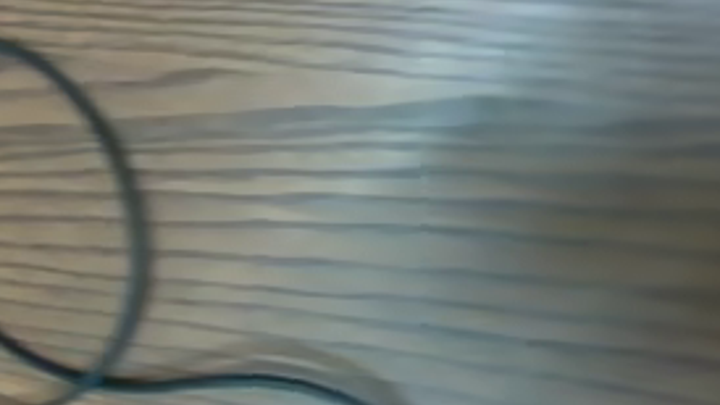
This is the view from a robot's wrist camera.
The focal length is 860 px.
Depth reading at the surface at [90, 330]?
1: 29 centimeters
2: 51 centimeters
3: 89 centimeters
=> 1
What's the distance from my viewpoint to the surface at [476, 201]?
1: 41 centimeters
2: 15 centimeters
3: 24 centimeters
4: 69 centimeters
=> 3
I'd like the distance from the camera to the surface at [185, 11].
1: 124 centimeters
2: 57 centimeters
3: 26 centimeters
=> 3
